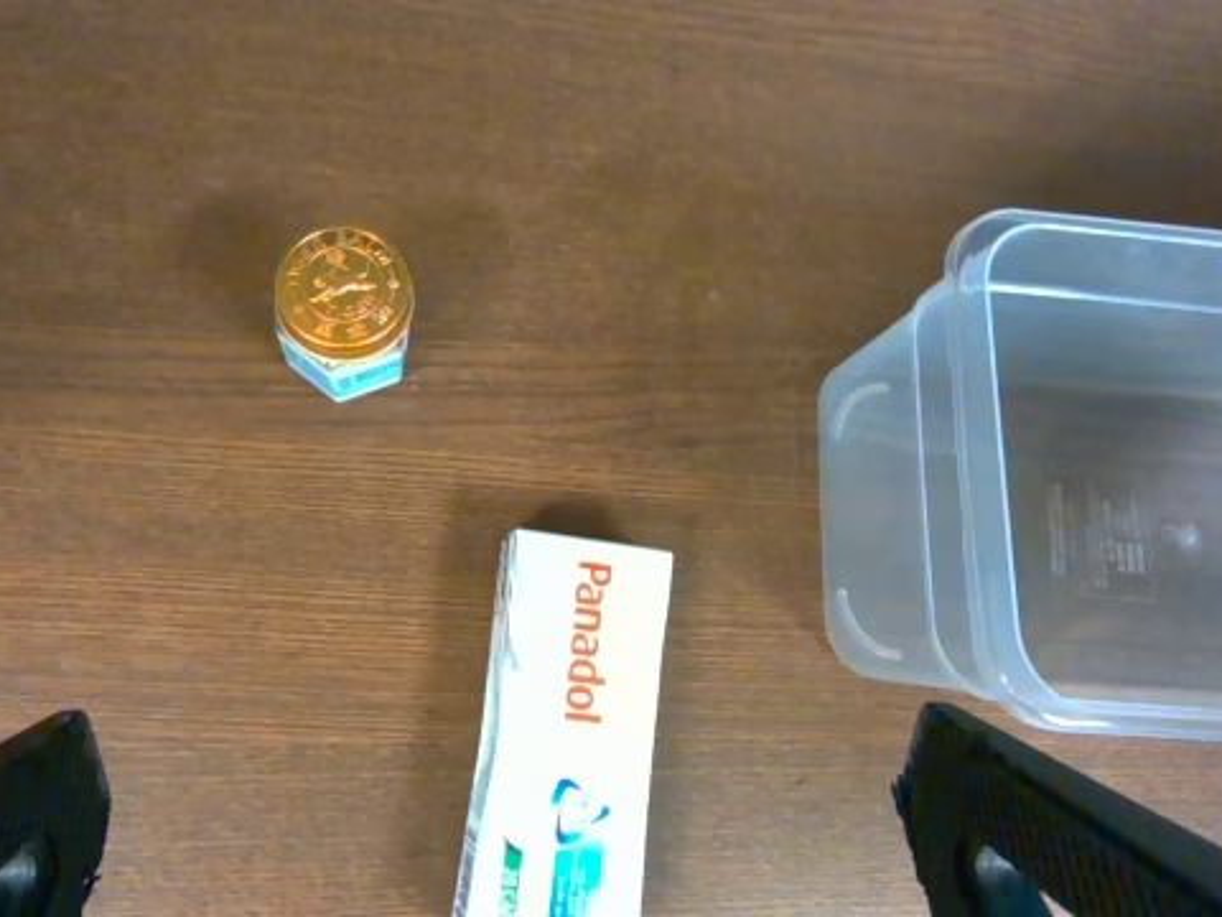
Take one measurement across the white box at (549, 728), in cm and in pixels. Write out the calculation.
Real size ≈ 4.9 cm
Edges: (485, 722), (653, 738)
Size in pixels = √((653 − 485)² + (738 − 722)²) = 169 px
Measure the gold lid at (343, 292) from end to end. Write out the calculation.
Real size ≈ 3.9 cm
Edges: (276, 292), (413, 292)
Size in pixels = 413 − 276 = 137 px
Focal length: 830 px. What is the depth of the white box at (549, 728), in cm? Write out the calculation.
Distance from the camera = focal length × real size ÷ size in pixels = 830 × 4.9 ÷ 169 = 24.1 cm
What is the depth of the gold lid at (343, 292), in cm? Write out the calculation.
Distance from the camera = focal length × real size ÷ size in pixels = 830 × 3.9 ÷ 137 = 23.6 cm
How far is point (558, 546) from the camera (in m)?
0.254
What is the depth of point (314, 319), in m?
0.236
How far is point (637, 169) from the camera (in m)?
0.321
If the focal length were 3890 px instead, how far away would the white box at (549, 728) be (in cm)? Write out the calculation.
Distance from the camera = focal length × real size ÷ size in pixels = 3890 × 4.9 ÷ 169 = 112.8 cm
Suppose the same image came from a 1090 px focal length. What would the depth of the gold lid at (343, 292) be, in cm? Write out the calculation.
Distance from the camera = focal length × real size ÷ size in pixels = 1090 × 3.9 ÷ 137 = 31.0 cm
